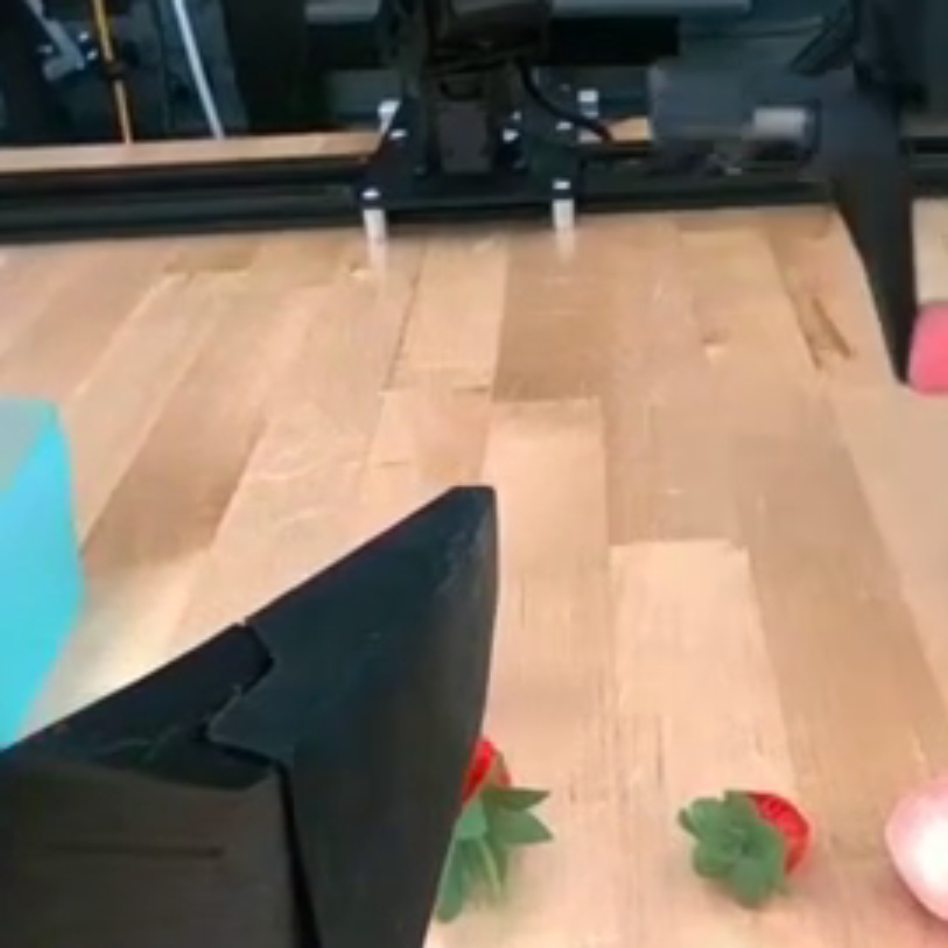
Query: Teleop here, how wide is the red strawberry at (x=750, y=830) so I can set the jaws in centimeters? Number only.
Result: 2.7
